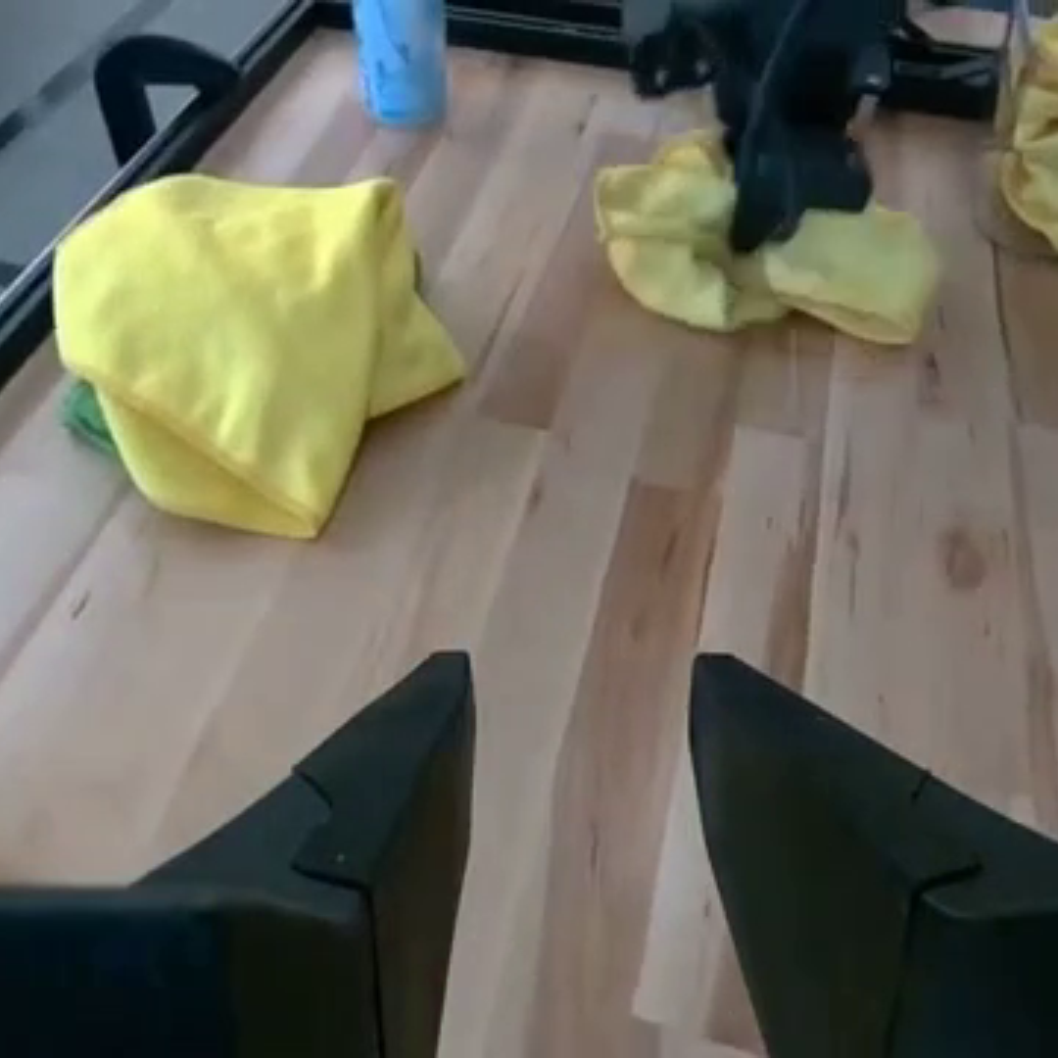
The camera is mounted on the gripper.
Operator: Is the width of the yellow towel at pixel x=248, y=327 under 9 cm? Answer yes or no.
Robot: No.
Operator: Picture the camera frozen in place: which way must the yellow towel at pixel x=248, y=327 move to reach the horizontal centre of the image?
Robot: Right.
